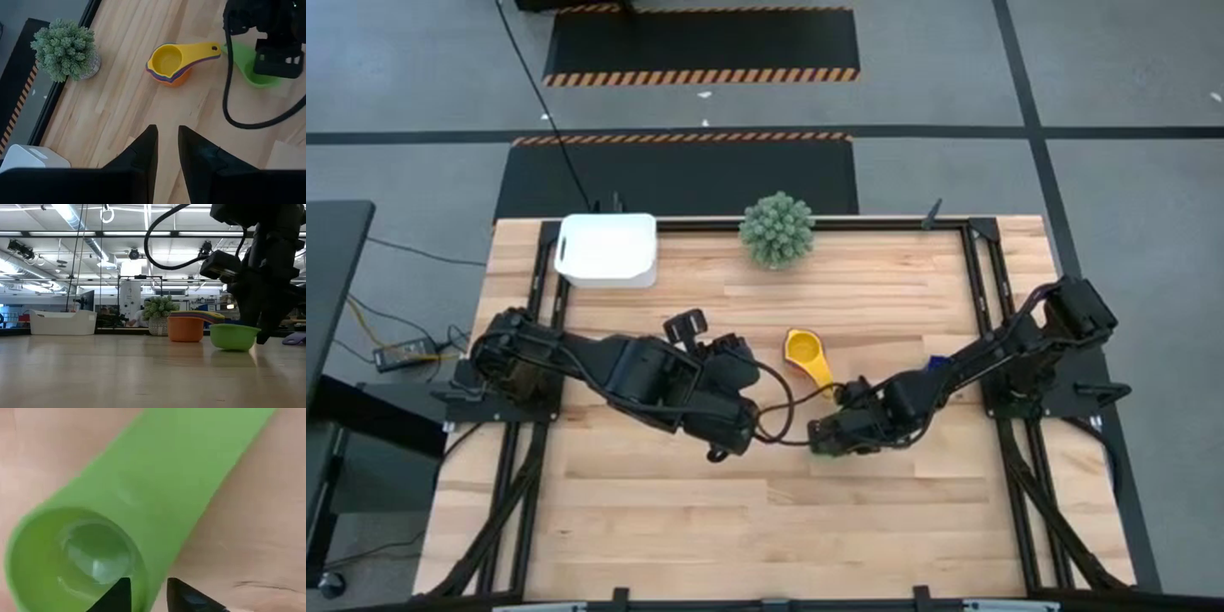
How far sideways, vertically and forward or back is the green cup at (76, 558) from the tool tip? Answer: It's 37 mm left, 4 mm up and 22 mm forward.
